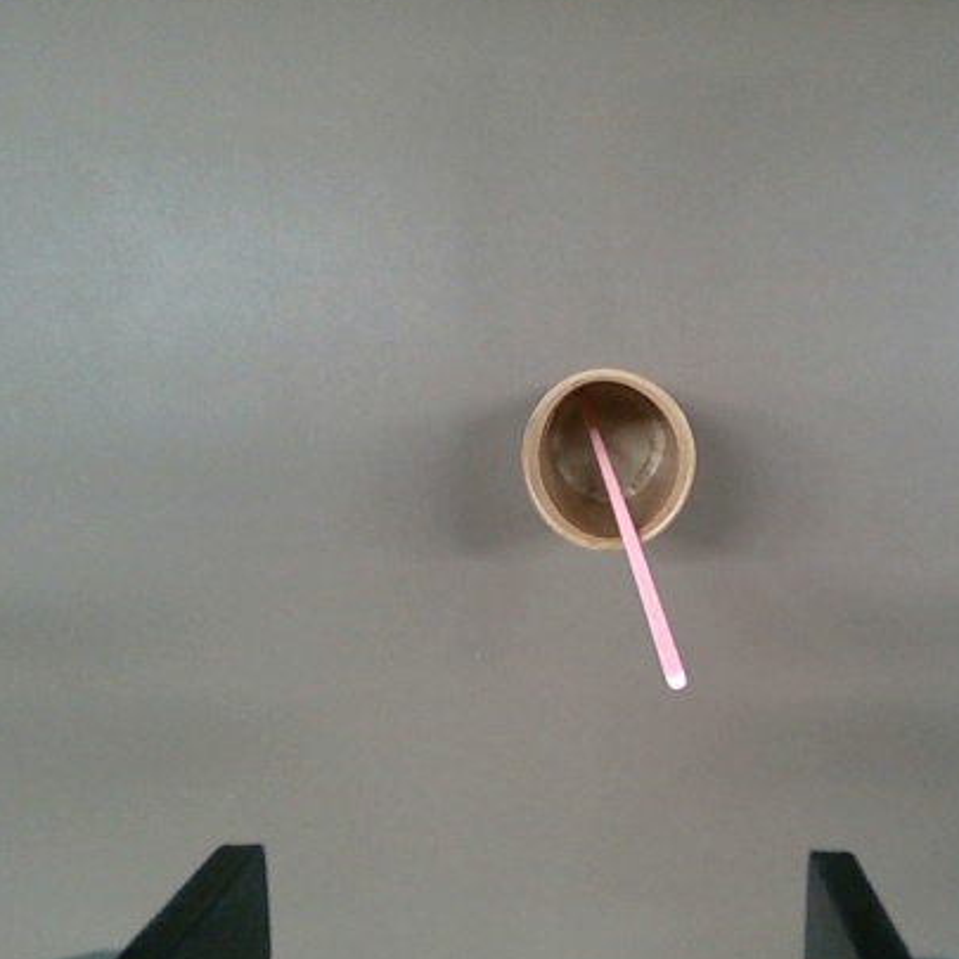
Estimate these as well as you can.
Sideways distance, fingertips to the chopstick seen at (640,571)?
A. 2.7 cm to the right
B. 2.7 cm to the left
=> A
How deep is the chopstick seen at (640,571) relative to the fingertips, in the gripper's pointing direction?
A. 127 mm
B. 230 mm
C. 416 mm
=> B
